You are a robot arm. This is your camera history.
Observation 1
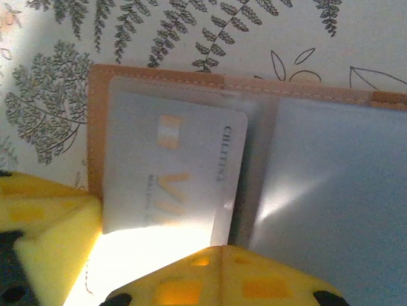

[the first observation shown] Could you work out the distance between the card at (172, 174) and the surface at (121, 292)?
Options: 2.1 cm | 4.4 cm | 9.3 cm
4.4 cm

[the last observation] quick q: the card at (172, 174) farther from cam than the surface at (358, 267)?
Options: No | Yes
Yes

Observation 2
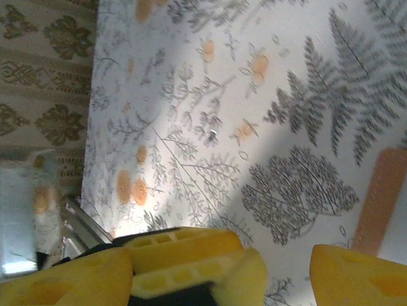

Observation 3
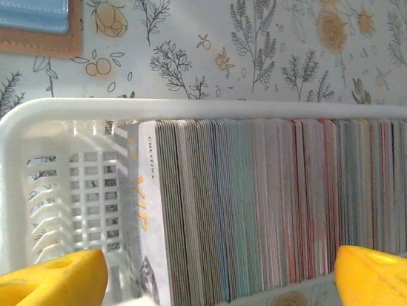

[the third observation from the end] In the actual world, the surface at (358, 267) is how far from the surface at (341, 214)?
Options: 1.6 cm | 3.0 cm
1.6 cm

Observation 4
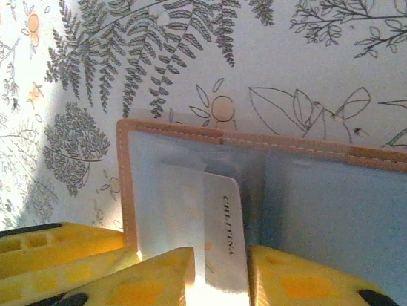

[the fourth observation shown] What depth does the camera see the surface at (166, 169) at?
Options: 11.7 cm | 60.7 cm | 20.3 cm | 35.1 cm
11.7 cm

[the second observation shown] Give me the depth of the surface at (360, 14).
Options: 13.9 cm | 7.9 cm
13.9 cm

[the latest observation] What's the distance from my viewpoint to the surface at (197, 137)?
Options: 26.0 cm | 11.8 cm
11.8 cm

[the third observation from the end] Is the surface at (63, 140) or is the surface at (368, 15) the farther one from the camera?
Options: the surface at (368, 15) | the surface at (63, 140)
the surface at (63, 140)

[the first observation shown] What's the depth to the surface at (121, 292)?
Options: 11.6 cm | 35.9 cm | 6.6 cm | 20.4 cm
6.6 cm

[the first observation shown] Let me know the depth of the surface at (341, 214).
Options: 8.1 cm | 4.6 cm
8.1 cm

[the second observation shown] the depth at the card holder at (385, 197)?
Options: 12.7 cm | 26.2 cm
12.7 cm

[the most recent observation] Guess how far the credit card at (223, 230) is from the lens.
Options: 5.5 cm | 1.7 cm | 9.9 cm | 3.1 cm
9.9 cm

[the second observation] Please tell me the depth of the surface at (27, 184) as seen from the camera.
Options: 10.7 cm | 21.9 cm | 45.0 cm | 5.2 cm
10.7 cm

